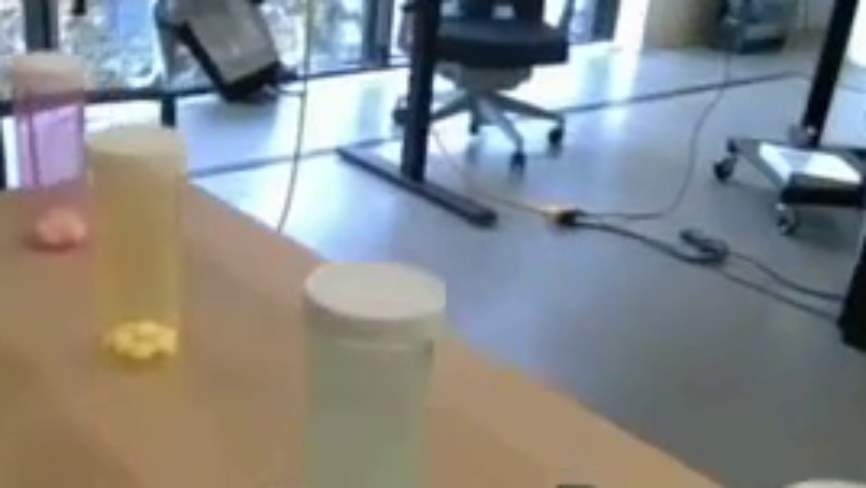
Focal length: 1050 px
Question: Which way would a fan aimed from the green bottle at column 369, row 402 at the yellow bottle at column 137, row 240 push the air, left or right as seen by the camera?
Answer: left

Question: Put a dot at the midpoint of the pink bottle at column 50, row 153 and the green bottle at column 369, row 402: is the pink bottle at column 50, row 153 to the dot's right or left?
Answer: left

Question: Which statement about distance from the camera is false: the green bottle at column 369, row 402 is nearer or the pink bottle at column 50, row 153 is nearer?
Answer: the pink bottle is nearer

